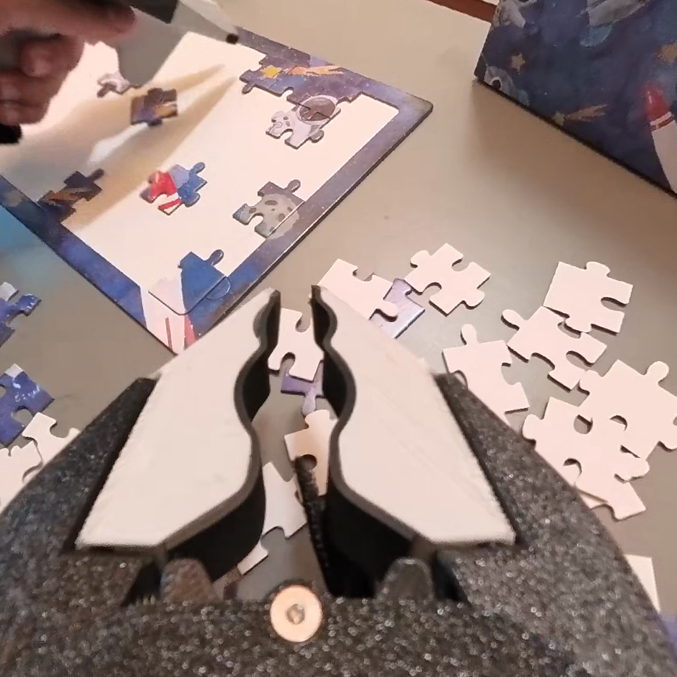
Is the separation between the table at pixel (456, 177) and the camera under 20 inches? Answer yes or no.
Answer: Yes.
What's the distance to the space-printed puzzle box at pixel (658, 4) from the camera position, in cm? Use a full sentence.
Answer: From the viewpoint of this photo, the space-printed puzzle box at pixel (658, 4) is 20.2 centimeters away.
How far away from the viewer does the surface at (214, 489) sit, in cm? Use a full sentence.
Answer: The camera is separated from the surface at (214, 489) by 6.9 centimeters.
